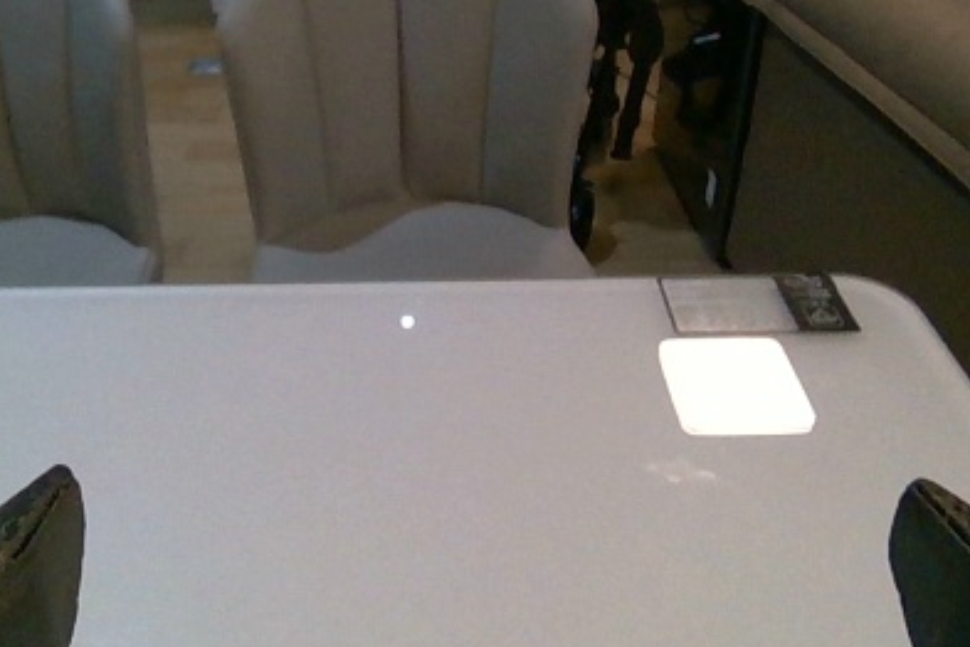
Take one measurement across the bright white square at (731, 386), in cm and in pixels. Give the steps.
Physical size: about 9.2 cm
Opposite edges: (671, 389), (801, 384)
Apparent size = sqrt((801 - 671)^2 + (389 - 384)^2) = 130 px
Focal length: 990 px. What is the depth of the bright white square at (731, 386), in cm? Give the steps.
Distance = focal length * physical size / apparent size = 990 * 9.2 / 130 = 70.1 cm
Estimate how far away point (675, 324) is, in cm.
74.9
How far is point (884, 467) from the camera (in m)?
0.614
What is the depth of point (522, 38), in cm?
111.0
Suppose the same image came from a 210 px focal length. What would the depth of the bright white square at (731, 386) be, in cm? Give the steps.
Distance = focal length * physical size / apparent size = 210 * 9.2 / 130 = 14.9 cm
